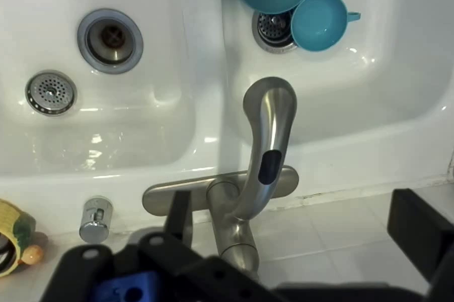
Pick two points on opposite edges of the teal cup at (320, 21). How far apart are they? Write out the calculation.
Real span ≈ 9.7 cm
Edge pixels: (300, 2), (339, 39)
Span in the image = √((339 - 300)² + (39 - 2)²) = 54 px
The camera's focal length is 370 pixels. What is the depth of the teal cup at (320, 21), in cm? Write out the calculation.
Distance from the camera = focal length × real span / span in the image = 370 × 9.7 / 54 = 66.5 cm
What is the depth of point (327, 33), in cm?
66.1
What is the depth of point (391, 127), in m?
0.60
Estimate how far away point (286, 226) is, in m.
0.61
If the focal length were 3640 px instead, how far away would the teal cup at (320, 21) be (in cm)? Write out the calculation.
Distance from the camera = focal length × real span / span in the image = 3640 × 9.7 / 54 = 653.9 cm
